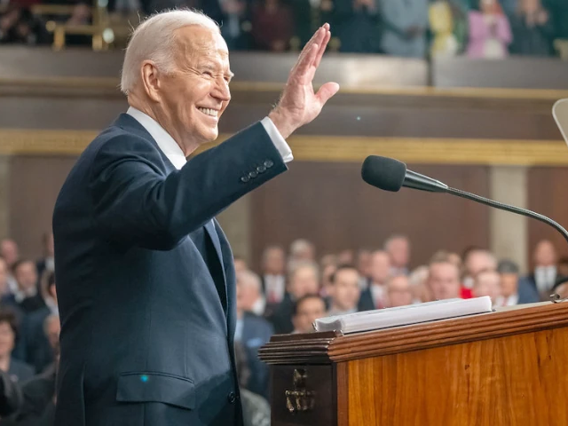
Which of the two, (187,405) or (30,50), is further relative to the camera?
(30,50)

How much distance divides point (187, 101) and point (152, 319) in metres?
0.63

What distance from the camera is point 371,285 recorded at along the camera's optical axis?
555 inches

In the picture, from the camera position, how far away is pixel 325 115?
1828 centimetres

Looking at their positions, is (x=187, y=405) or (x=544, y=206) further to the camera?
(x=544, y=206)

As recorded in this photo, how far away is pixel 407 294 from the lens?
12.9 meters

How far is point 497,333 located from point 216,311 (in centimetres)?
87

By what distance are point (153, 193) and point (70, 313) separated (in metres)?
0.55

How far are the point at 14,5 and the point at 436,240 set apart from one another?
446 centimetres

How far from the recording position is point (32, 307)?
13040 millimetres

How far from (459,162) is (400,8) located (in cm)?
186

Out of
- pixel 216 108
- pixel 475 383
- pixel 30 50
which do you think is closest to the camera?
pixel 475 383

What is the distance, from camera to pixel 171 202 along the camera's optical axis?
11.4 feet

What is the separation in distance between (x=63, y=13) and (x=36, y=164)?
4.40 feet

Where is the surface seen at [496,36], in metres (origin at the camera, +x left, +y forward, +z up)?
(-1.90, 18.45, 1.58)

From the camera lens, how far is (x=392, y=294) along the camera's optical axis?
509 inches

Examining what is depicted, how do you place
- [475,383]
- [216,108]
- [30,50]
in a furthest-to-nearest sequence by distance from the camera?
[30,50] → [216,108] → [475,383]

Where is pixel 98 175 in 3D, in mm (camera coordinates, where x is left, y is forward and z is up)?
(345, 3853, 70)

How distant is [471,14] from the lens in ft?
59.7

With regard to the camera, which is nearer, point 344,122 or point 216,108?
point 216,108

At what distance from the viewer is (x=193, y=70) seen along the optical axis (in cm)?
430

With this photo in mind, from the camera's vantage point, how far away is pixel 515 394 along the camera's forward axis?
11.1ft

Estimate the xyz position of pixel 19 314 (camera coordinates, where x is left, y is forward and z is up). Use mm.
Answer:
(1575, 12297, -604)
